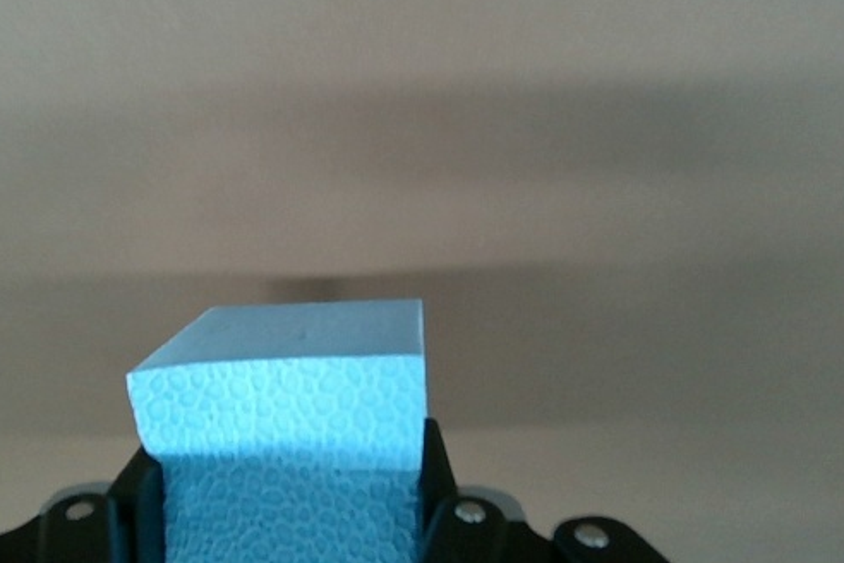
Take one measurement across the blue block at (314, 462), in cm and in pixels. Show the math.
Real size: about 4.8 cm
Edges: (165, 469), (421, 458)
Size in the image = sqrt((421 - 165)^2 + (469 - 458)^2) = 256 px
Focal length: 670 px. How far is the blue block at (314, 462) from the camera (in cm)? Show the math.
Depth = focal length * real size / size in the image = 670 * 4.8 / 256 = 12.6 cm
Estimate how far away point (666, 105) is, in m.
0.21
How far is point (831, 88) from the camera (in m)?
0.21
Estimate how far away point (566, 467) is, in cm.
24.5
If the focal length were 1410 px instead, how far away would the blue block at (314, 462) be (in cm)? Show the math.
Depth = focal length * real size / size in the image = 1410 * 4.8 / 256 = 26.4 cm
